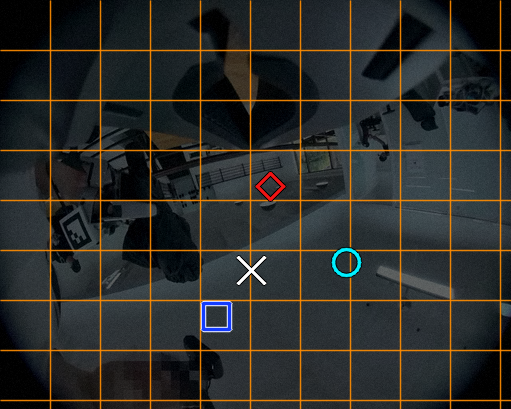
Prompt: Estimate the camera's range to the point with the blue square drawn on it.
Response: Around 5 ft.

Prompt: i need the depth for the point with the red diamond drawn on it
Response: 29 ft.

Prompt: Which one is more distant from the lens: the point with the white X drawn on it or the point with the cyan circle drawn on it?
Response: The point with the cyan circle drawn on it, by depth.

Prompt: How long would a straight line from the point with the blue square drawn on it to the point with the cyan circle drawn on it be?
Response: I get 9 ft.

